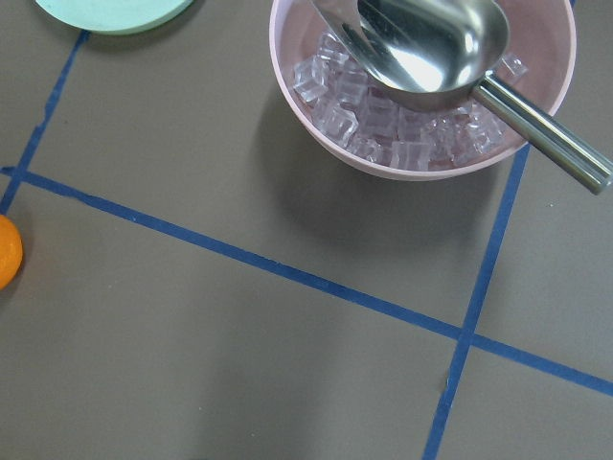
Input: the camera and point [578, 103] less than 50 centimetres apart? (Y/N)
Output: Y.
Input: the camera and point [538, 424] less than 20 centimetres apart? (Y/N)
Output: N.
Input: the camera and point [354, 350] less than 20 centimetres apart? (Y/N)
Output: N.
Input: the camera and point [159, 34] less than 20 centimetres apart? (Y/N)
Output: N.
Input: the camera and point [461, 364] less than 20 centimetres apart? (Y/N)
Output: N.
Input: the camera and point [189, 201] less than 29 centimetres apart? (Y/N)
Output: N.
